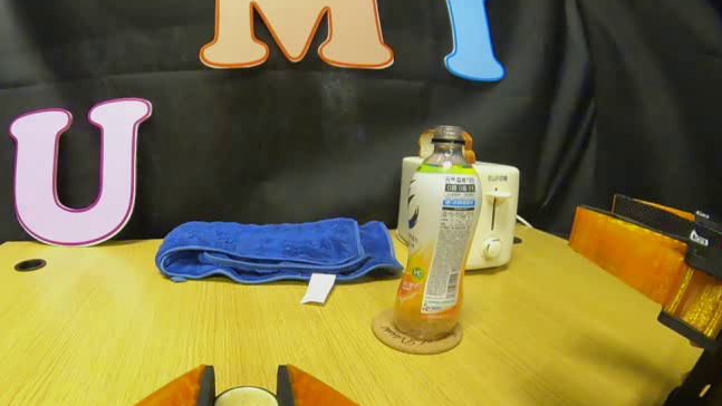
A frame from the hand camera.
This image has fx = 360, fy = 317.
How much farther from the viewer is the surface at 271,153 than the surface at 171,287 (centimeters)? Answer: 23 cm
I need to know which of the surface at 547,152 and the surface at 410,396 is farther from the camera. Answer: the surface at 547,152
Depth of the surface at 32,226 from the viewer (centimeters)? Answer: 45 cm
Using depth, how far is the surface at 547,152 from the surface at 156,269 (centimeters)? Answer: 83 cm
What is the distance between the camera and the surface at 156,269 (centimeters)? Answer: 43 cm
